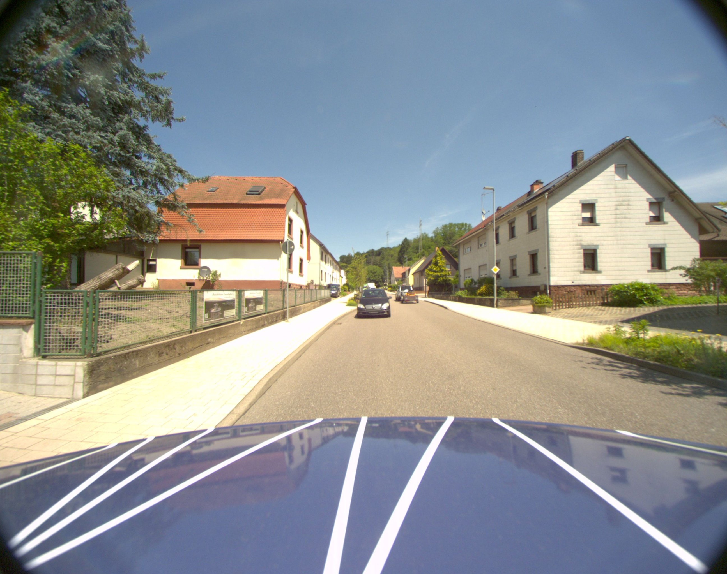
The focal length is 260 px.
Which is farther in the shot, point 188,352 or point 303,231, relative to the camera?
point 303,231

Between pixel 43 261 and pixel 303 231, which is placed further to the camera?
pixel 303 231

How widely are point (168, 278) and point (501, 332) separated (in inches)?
848

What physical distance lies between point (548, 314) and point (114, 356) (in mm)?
15844

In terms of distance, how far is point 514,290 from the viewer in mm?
20551

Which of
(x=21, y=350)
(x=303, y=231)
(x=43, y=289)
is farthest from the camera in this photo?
(x=303, y=231)

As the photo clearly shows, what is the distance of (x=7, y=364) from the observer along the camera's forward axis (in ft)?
10.3

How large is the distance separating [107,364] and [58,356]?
530 millimetres

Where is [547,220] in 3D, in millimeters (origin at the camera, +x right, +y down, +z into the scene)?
(11826, -4506, 16537)

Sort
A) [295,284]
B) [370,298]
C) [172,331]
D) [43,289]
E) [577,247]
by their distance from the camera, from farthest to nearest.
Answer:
1. [295,284]
2. [577,247]
3. [370,298]
4. [172,331]
5. [43,289]

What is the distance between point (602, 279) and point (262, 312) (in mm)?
20258

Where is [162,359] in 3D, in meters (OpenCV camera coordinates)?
(-3.52, 1.21, 4.44)

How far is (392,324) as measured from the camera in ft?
38.7

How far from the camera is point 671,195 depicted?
1630 centimetres

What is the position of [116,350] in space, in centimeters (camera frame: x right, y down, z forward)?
(-409, 100, 420)

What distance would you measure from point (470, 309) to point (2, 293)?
18.4m

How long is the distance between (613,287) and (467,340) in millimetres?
11412

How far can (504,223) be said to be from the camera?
71.8 feet

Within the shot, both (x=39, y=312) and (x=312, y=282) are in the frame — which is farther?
(x=312, y=282)

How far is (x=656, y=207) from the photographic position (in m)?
16.6

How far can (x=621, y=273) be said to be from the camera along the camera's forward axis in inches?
642

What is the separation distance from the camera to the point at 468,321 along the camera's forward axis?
39.9 ft

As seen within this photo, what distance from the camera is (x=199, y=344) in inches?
215
